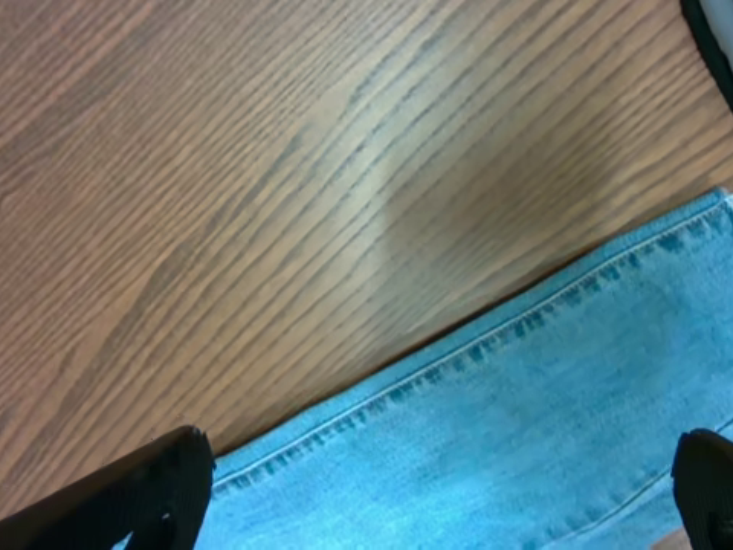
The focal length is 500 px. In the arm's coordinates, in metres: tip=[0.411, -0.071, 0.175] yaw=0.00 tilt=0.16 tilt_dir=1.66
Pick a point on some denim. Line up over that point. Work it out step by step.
Denim: pixel (498, 445)
Going straight down, the gripper lands at: (448, 248)
Error right in the image ≈ 0.031 m
Error up in the image ≈ -0.121 m
Image right, in the arm's axes = (cos(yaw), sin(yaw)) = (cos(0.00), sin(0.00)) = (1.000, 0.000)
Image up, in the arm's axes = (-sin(yaw), cos(yaw)) = (0.000, 1.000)
Move = error right × image right + error up × image up = 0.031 × (1.000, 0.000) + (-0.121) × (0.000, 1.000) = (0.031, -0.121) m
Target = tip + move = (0.411, -0.071) + (0.031, -0.121) = (0.442, -0.192) m
Distance to move = √(0.031² + (-0.121)²) = 0.125 m
Lined up before moving (within 0.02 m)? 0.125 ≥ 0.02, so no
